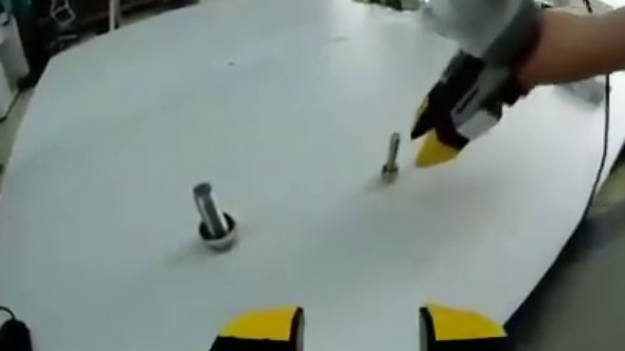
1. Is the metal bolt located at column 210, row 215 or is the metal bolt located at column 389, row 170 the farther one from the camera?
the metal bolt located at column 389, row 170
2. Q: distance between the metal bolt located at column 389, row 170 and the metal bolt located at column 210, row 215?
around 19.0 centimetres
